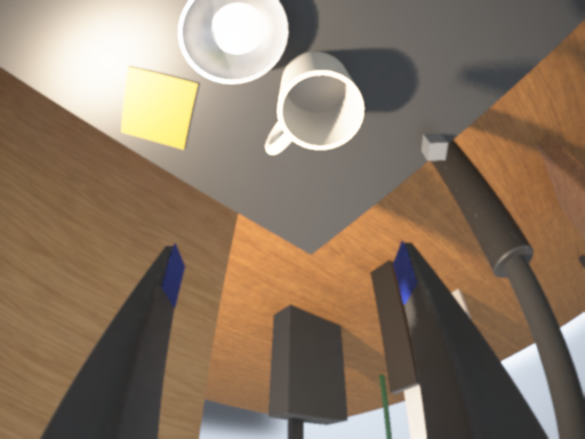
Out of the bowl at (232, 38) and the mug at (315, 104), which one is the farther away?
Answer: The mug, it's more distant.
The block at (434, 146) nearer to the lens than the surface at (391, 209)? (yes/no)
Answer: yes
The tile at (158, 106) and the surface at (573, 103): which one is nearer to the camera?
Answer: That would be the tile at (158, 106).
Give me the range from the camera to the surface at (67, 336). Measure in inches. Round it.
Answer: The surface at (67, 336) sits about 16in away.
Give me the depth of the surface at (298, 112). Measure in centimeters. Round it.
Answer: Roughly 29cm.
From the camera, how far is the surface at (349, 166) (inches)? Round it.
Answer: About 14in.
